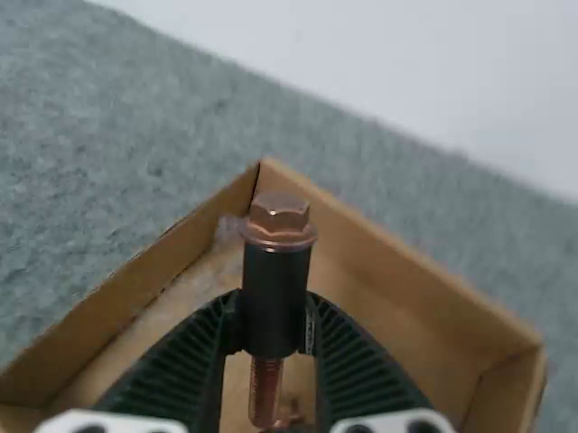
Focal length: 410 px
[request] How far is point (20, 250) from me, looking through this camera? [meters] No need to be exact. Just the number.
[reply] 0.23
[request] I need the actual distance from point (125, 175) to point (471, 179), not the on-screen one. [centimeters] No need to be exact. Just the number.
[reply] 29
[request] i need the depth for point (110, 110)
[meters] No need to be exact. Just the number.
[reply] 0.31
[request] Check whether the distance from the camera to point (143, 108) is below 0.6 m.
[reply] yep
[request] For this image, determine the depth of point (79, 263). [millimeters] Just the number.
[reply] 238
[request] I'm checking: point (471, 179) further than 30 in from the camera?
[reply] nope
